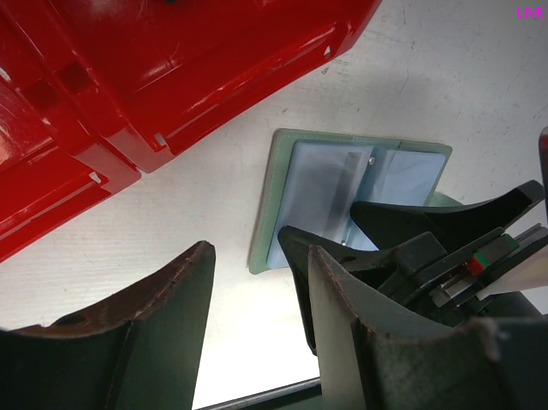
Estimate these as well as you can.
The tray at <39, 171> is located 0.099 m from the end effector's fingertips.
